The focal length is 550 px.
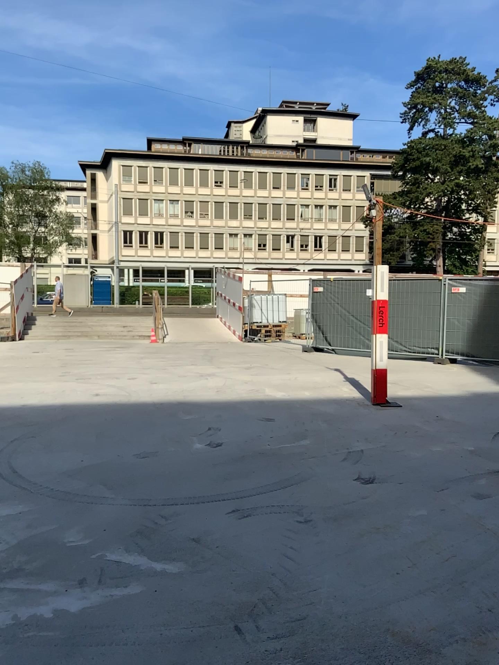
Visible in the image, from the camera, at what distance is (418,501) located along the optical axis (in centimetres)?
420

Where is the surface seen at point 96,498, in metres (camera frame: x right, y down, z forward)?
(-1.15, 1.31, 4.17)

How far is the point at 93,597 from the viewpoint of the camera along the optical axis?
2.86m

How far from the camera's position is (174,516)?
3889 millimetres

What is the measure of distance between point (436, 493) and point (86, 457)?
3.01 metres

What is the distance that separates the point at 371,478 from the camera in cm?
468

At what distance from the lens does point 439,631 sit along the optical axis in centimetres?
261

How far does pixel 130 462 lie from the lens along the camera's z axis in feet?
16.0

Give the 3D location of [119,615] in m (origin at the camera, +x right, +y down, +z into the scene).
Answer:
(-0.63, 1.42, 2.70)

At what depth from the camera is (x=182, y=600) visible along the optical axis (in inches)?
112

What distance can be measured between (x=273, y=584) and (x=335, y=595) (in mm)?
341

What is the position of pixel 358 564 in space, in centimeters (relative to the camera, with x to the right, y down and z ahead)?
(65, 140, 324)

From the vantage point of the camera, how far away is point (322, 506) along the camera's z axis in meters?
4.11

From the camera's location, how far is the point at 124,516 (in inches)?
153
